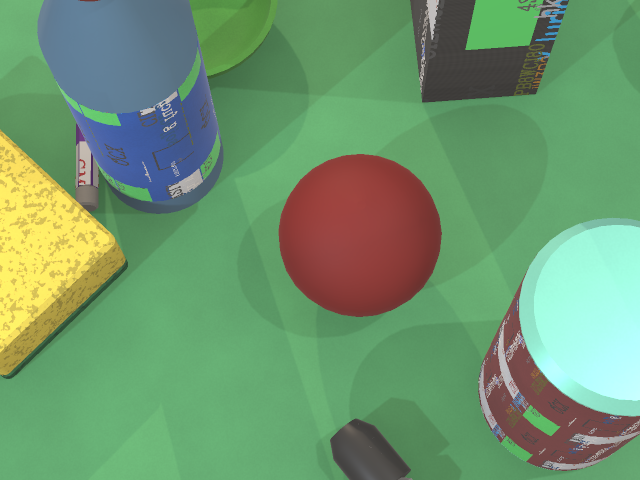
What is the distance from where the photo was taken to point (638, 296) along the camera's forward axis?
358 mm

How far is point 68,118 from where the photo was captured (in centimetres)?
51.9

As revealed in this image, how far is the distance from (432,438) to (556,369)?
4.91 inches

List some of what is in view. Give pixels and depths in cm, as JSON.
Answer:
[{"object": "ball", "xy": [360, 235], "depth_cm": 42.8}]

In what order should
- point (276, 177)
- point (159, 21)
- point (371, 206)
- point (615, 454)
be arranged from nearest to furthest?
point (159, 21), point (371, 206), point (615, 454), point (276, 177)

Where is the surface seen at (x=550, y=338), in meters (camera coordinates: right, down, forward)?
(0.073, 0.031, 0.354)

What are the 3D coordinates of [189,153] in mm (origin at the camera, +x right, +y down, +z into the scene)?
(-53, -35, 459)

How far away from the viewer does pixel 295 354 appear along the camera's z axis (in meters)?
0.48

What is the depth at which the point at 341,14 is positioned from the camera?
0.54 metres

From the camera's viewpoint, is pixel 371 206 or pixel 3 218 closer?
pixel 371 206

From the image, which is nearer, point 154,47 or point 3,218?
point 154,47

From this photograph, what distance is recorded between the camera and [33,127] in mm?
517

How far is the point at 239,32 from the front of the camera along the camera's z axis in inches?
20.77

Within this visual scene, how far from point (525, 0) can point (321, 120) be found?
0.382 feet

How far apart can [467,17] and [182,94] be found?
12.0cm

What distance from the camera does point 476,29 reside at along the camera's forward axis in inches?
18.08

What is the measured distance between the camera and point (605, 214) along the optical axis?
49.8cm

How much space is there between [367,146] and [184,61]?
0.429 feet
